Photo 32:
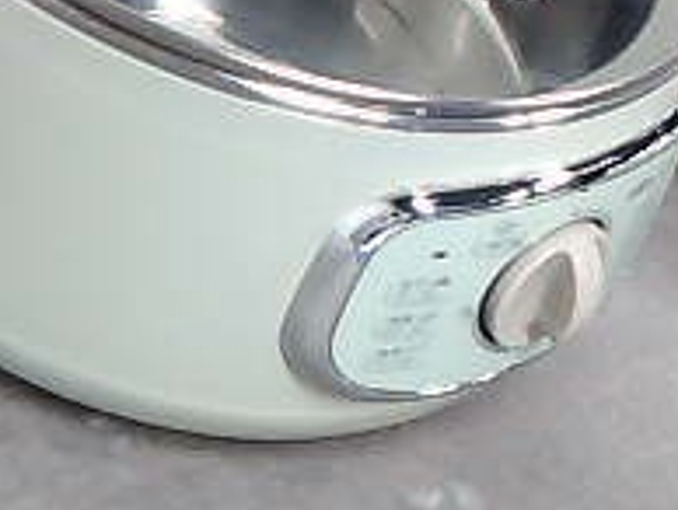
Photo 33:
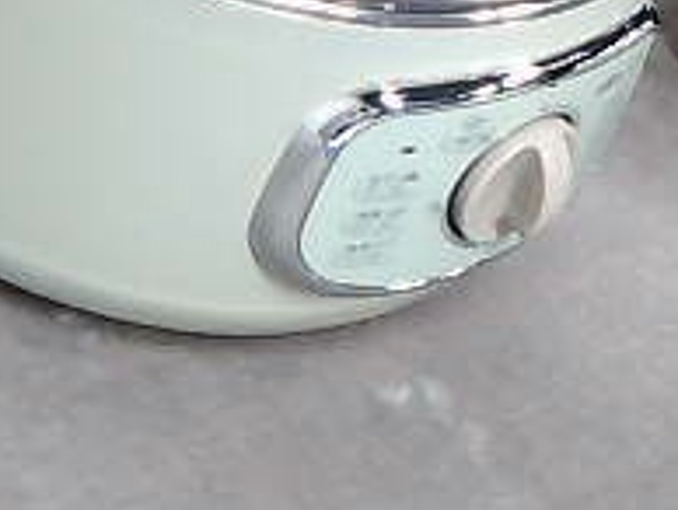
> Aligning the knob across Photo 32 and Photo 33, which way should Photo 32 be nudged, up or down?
Up.
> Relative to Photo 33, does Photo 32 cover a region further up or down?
Up.
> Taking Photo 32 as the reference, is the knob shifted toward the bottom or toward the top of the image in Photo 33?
Toward the top.
